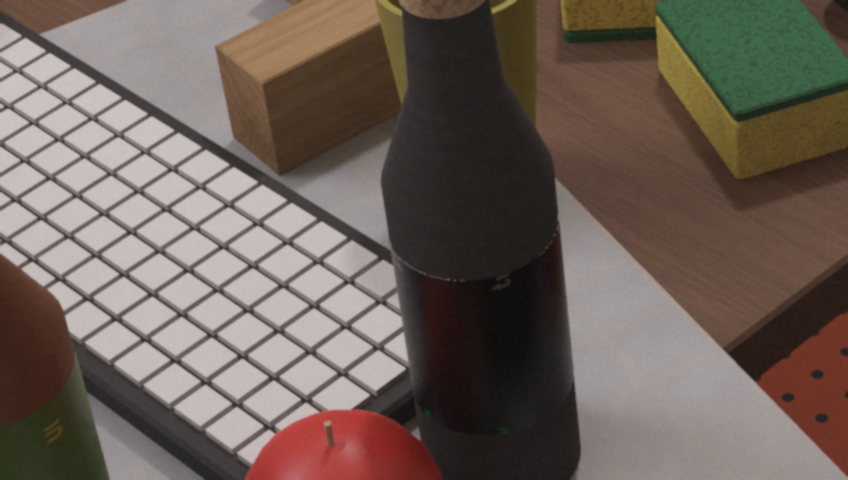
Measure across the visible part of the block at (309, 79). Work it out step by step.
Actual size ≈ 6.3 cm
Edge pixels: (277, 15), (341, 143)
Apparent size = √((341 − 277)² + (143 − 15)²) = 143 px
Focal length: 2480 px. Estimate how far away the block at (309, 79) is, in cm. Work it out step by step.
Depth = focal length × actual size / apparent size = 2480 × 6.3 / 143 = 109.3 cm
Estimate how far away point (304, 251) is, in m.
1.023
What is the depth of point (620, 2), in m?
1.120
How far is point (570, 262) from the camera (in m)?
1.023
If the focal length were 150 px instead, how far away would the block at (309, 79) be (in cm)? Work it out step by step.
Depth = focal length × actual size / apparent size = 150 × 6.3 / 143 = 6.6 cm
